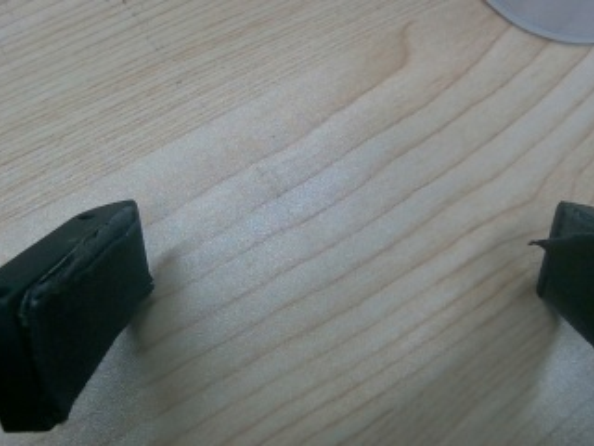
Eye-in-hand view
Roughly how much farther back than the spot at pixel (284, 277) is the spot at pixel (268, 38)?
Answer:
Close to 3.0 centimetres.
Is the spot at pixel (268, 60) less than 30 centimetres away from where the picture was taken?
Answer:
Yep.
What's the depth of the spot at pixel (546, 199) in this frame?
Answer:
The spot at pixel (546, 199) sits about 10.2 centimetres away.
